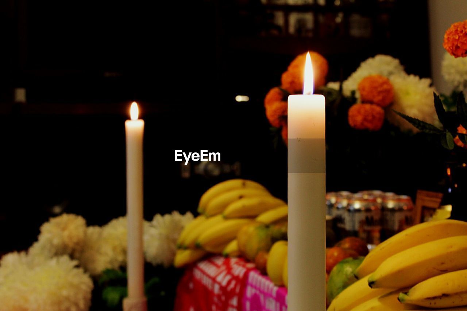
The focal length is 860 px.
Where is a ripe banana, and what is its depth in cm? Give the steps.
Pixel: (226, 189)
Edges: (199, 199), (255, 181)
Span in pixels = √((255 − 199)² + (199 − 181)²) = 59 px
Physical span ≈ 12.0 cm
Depth = focal length × physical span / span in pixels = 860 × 12.0 / 59 = 174.9 cm
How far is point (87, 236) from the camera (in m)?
1.57
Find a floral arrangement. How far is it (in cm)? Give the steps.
Pixel: (359, 94)
Edges: (270, 91), (466, 82)
Span in pixels = √((466 − 270)² + (91 − 82)²) = 196 px
Physical span ≈ 33.4 cm
Depth = focal length × physical span / span in pixels = 860 × 33.4 / 196 = 146.6 cm
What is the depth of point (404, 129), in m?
1.47
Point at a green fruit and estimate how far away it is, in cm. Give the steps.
Pixel: (342, 276)
Edges: (326, 298), (359, 257)
Span in pixels = √((359 − 326)² + (298 − 257)²) = 53 px
Physical span ≈ 7.0 cm
Depth = focal length × physical span / span in pixels = 860 × 7.0 / 53 = 113.6 cm
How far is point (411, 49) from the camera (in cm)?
212.1
